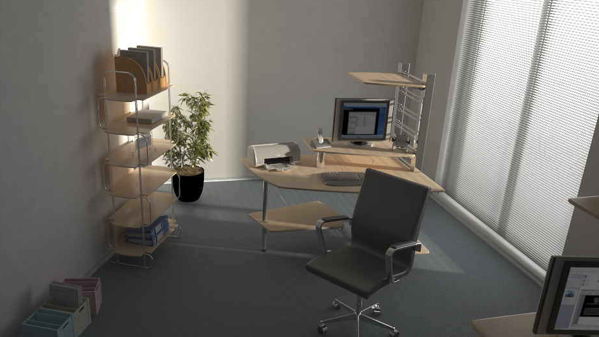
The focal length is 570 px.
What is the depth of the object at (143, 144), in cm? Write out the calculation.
Opposite edges: (132, 153), (155, 146)
True span ≈ 19.4 cm
Apparent span = sqrt((155 - 132)^2 + (153 - 146)^2) = 24 px
Depth = focal length * true span / apparent span = 570 * 19.4 / 24 = 460.8 cm
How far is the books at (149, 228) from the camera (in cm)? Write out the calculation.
Opposite edges: (125, 236), (167, 220)
True span ≈ 38.0 cm
Apparent span = sqrt((167 - 125)^2 + (236 - 220)^2) = 45 px
Depth = focal length * true span / apparent span = 570 * 38.0 / 45 = 481.3 cm
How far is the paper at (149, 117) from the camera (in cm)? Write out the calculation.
Opposite edges: (126, 120), (167, 112)
True span ≈ 33.3 cm
Apparent span = sqrt((167 - 126)^2 + (120 - 112)^2) = 42 px
Depth = focal length * true span / apparent span = 570 * 33.3 / 42 = 451.9 cm
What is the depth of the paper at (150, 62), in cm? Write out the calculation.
Opposite edges: (129, 47), (157, 79)
True span ≈ 33.0 cm
Apparent span = sqrt((157 - 129)^2 + (79 - 47)^2) = 43 px
Depth = focal length * true span / apparent span = 570 * 33.0 / 43 = 437.4 cm
